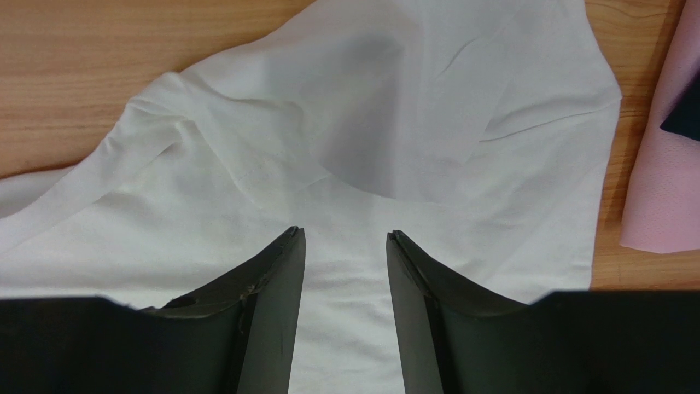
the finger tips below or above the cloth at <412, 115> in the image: Below.
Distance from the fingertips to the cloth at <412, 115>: 6.3 cm.
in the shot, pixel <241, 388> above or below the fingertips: Below.
